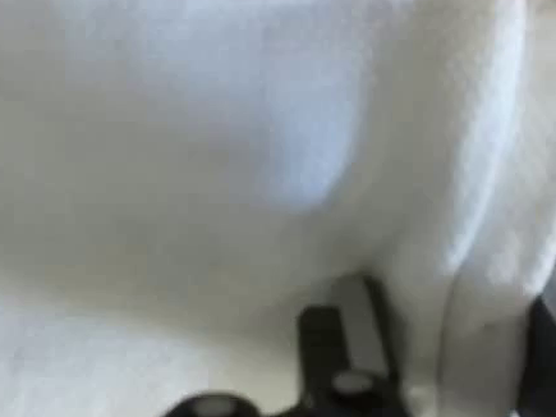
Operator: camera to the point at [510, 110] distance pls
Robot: 15.0 cm
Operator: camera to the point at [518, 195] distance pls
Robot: 15.3 cm
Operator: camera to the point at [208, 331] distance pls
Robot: 17.2 cm
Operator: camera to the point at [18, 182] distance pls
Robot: 16.0 cm
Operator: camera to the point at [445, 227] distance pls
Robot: 15.5 cm
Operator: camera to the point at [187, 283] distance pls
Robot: 16.7 cm
